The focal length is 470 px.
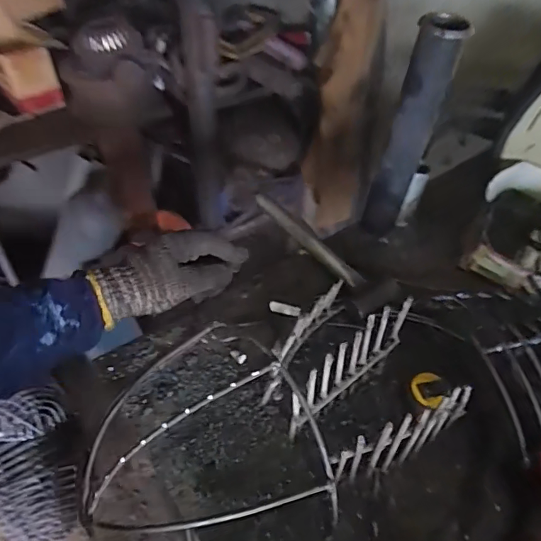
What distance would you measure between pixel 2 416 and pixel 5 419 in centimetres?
1.2

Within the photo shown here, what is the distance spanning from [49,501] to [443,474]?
1.010 meters

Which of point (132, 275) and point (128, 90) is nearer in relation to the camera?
point (132, 275)

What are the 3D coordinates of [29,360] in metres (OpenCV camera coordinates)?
(-0.220, 0.082, 0.427)

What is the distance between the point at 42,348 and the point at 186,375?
0.151m

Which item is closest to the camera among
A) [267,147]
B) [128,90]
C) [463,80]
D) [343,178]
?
[463,80]

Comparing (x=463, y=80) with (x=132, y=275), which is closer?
(x=132, y=275)

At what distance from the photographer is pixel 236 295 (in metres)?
0.597

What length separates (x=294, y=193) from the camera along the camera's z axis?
1.414m

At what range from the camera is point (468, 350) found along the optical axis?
55.8 cm

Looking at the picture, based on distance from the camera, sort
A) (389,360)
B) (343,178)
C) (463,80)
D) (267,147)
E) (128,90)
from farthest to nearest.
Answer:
(267,147), (343,178), (128,90), (463,80), (389,360)

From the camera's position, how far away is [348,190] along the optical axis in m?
1.246

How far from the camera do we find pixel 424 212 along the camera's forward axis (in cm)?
83.5

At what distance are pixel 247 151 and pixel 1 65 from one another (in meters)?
0.665

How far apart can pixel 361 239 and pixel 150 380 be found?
0.361 m

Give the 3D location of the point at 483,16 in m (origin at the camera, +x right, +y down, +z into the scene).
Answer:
(0.416, -0.497, 0.923)

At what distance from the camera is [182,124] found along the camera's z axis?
131.6 cm

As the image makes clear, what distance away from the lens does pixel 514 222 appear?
0.710 metres

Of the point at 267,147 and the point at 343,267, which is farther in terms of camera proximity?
the point at 267,147

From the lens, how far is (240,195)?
143.7 centimetres

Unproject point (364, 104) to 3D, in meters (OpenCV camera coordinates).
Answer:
(0.221, -0.390, 1.108)

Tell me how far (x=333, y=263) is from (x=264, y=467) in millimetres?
266

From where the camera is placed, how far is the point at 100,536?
1.204 meters
